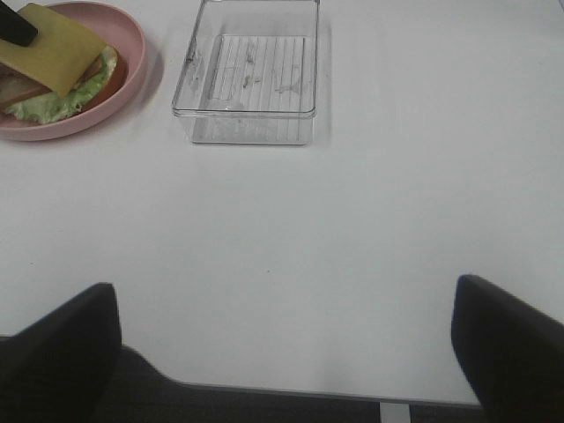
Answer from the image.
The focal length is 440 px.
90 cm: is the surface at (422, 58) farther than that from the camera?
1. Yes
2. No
2
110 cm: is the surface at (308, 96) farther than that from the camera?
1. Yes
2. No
2
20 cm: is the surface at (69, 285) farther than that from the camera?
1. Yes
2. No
1
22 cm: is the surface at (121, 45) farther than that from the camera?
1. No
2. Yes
2
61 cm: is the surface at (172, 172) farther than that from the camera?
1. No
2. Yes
1
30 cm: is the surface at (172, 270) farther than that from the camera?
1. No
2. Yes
2
